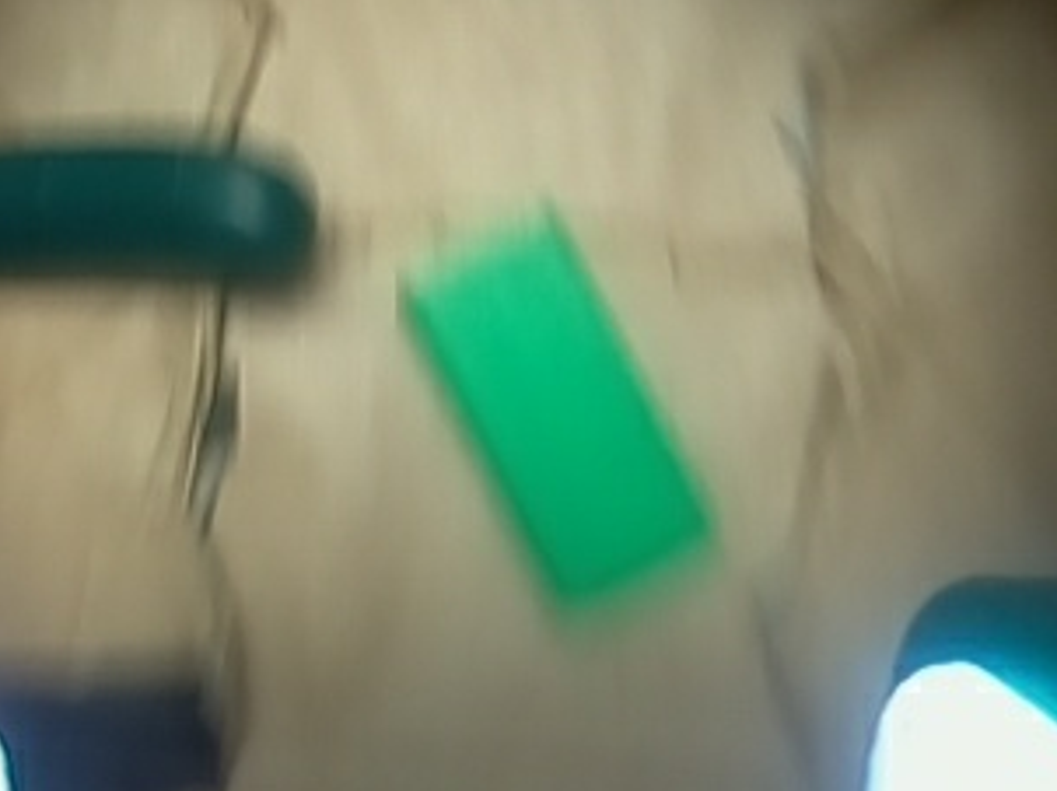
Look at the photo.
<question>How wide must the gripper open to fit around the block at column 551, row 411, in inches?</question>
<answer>1.3 inches</answer>
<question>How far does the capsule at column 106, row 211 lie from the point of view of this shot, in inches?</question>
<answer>7.6 inches</answer>
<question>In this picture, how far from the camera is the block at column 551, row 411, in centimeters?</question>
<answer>19.8 centimeters</answer>
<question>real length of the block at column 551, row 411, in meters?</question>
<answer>0.064 meters</answer>
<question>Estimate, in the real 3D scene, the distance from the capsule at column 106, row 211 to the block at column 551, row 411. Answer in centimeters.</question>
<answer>8.2 centimeters</answer>
